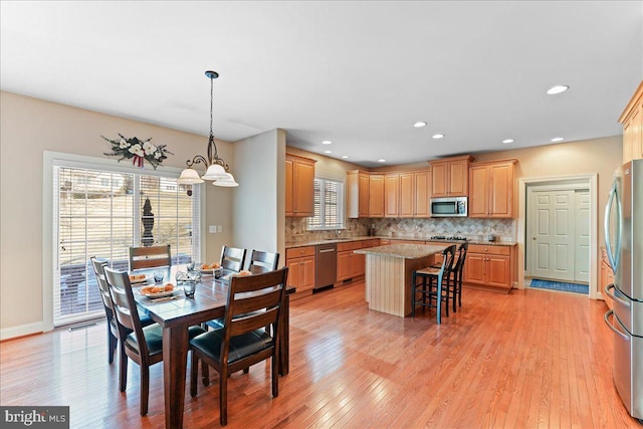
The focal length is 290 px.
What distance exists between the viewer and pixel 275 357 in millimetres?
2189

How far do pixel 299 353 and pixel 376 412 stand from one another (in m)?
1.05

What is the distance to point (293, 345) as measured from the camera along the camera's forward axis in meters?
3.10

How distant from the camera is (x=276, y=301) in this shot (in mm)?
2109

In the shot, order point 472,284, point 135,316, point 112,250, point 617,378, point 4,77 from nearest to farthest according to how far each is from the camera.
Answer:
1. point 135,316
2. point 617,378
3. point 4,77
4. point 112,250
5. point 472,284

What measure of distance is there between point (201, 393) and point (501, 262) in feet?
16.3

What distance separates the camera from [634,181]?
6.59ft

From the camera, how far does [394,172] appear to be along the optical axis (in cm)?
671

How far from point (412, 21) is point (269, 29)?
957 mm

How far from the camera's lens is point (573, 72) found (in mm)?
2578

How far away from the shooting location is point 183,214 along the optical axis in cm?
452

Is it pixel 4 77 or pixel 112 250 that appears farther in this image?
pixel 112 250

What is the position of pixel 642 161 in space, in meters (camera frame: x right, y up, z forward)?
(2.16, 0.36, 1.97)

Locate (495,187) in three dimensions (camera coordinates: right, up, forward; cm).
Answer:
(318, 49, 534)

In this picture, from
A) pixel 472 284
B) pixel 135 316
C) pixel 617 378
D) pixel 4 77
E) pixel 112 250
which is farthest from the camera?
pixel 472 284

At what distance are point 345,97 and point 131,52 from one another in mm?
1968

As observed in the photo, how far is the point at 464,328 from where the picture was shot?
11.7ft

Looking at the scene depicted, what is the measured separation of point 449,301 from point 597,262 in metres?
2.49

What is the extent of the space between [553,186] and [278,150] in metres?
5.75

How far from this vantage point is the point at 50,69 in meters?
2.61

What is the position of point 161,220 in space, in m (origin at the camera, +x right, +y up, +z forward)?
(-2.33, -0.09, 4.26)

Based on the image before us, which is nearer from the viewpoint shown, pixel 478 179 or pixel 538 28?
pixel 538 28
